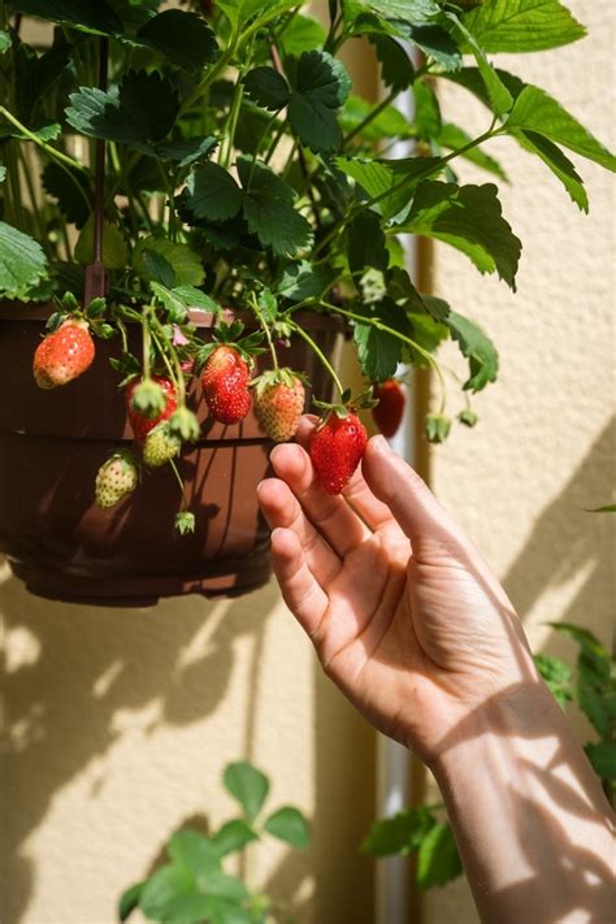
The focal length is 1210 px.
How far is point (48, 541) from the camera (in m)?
0.609
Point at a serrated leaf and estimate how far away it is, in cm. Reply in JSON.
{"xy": [467, 225], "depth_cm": 59.5}
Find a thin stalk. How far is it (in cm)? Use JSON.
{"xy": [399, 338], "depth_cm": 59.8}
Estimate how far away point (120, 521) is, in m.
0.597
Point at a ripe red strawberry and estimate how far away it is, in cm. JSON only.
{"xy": [337, 450], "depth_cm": 58.2}
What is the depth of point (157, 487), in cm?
59.8
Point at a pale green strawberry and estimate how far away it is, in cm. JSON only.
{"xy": [116, 480], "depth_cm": 54.3}
